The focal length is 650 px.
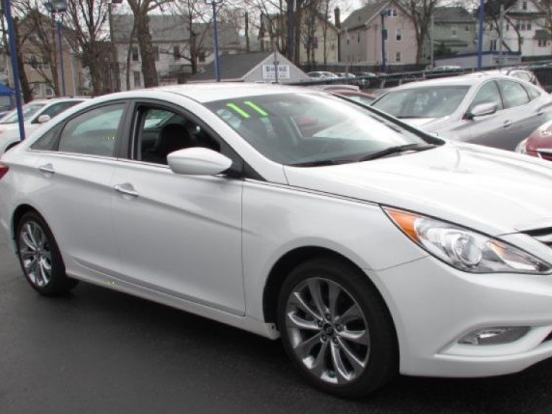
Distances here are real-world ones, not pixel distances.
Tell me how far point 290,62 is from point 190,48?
37680mm

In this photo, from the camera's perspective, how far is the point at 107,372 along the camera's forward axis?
3.80 meters

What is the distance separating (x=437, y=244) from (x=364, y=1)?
76823mm

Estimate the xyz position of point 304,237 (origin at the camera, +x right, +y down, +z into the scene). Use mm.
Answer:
(140, 152, 3171)

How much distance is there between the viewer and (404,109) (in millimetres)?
9528

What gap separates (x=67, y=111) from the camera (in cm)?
531

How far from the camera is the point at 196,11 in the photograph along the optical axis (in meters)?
34.1

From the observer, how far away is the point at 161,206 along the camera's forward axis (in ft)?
13.1

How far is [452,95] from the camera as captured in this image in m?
9.33

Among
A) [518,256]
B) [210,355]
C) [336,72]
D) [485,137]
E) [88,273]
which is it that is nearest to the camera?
[518,256]

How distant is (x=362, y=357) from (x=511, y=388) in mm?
801

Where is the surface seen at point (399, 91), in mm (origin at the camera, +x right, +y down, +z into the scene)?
(1895, -1779, 9972)

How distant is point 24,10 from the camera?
3864cm

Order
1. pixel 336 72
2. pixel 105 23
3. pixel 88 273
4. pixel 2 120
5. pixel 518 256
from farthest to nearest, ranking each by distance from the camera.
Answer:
pixel 336 72, pixel 105 23, pixel 2 120, pixel 88 273, pixel 518 256

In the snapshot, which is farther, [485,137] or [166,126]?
[485,137]

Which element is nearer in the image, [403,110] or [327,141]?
[327,141]

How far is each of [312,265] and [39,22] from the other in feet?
134

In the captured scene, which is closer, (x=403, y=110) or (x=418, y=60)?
(x=403, y=110)

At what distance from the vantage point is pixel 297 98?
4.45 metres

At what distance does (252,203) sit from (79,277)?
6.55 feet

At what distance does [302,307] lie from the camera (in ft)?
10.8

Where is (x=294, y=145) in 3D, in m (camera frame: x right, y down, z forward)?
(0.11, -0.37, 3.86)

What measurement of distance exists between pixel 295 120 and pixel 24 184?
2415 mm
